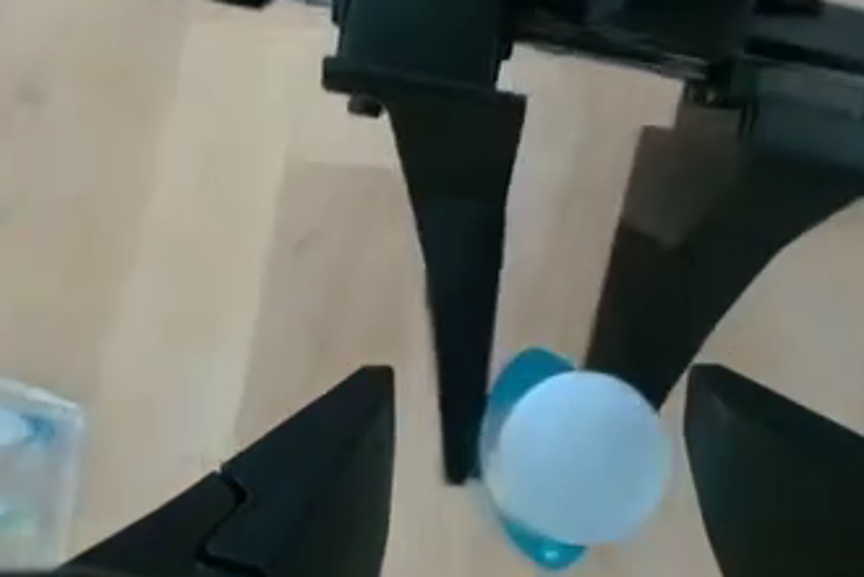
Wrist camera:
[INFO] the cap at 575,460 from gripper fingertips (inches): 0.4
